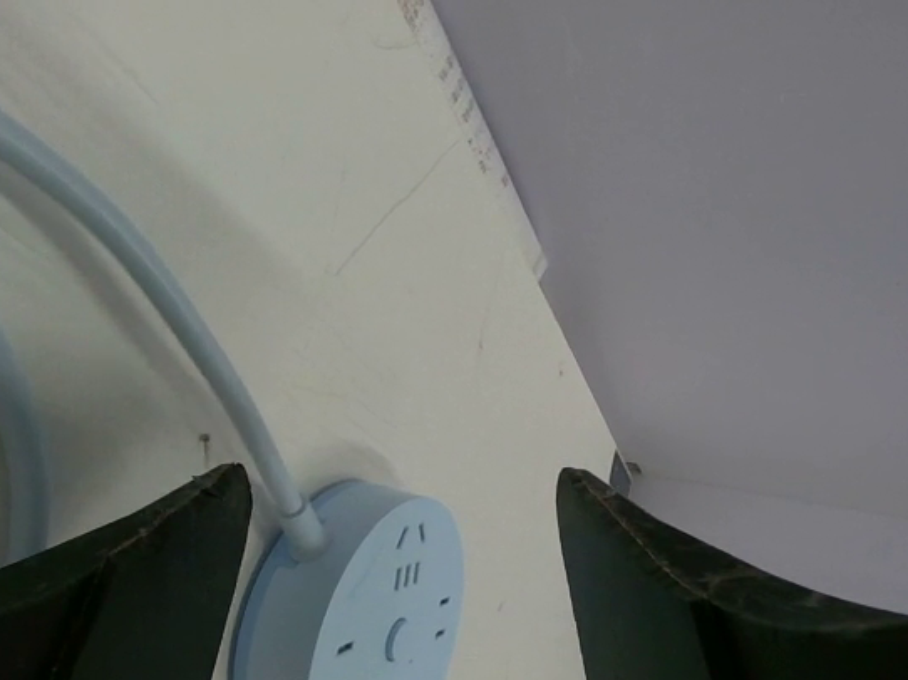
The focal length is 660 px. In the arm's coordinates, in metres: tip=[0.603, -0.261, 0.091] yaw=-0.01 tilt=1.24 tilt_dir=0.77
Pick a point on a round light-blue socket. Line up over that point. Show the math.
Round light-blue socket: at (354, 654)
Going straight down, the gripper lands at: (199, 454)
Error right in the picture ≈ 0.032 m
Error up in the picture ≈ -0.067 m
Picture right, in the arm's axes = (cos(yaw), sin(yaw)) = (cos(-0.01), sin(-0.01)) = (1.000, -0.010)
Picture up, in the arm's axes = (-sin(yaw), cos(yaw)) = (0.010, 1.000)
Move = error right × picture right + error up × picture up = 0.032 × (1.000, -0.010) + (-0.067) × (0.010, 1.000) = (0.031, -0.067) m
Target = tip + move = (0.603, -0.261) + (0.031, -0.067) = (0.634, -0.328) m
Distance to move = √(0.031² + (-0.067)²) = 0.074 m
Lined up to begin with (within 0.02 m)? 0.074 ≥ 0.02, so no
